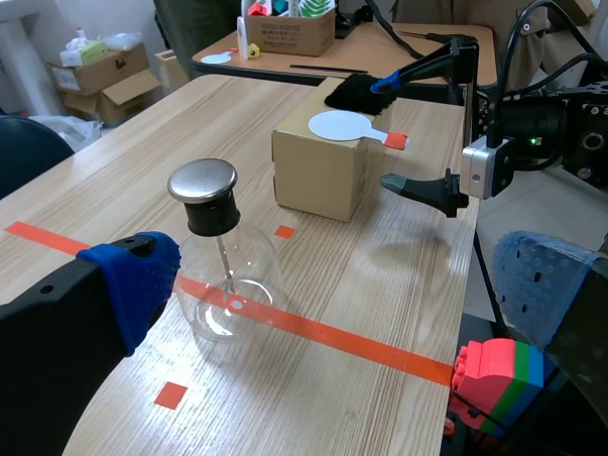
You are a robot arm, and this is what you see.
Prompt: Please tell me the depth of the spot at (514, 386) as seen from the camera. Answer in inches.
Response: 11.0 in

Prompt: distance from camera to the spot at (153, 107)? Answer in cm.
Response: 74.5 cm

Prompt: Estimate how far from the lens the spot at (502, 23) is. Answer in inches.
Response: 41.8 in

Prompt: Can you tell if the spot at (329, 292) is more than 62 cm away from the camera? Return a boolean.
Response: False

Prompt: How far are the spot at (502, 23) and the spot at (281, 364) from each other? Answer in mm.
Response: 1130 mm

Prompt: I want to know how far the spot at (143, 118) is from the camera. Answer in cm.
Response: 71.2 cm

